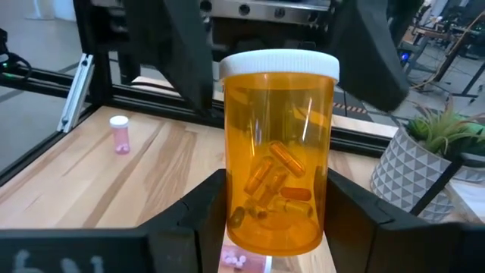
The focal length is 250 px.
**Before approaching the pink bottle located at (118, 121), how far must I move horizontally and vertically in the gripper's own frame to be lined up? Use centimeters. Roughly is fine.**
left by 22; down by 6

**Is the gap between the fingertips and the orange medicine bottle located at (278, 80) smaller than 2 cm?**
no

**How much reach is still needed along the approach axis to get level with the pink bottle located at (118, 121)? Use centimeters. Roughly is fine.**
28

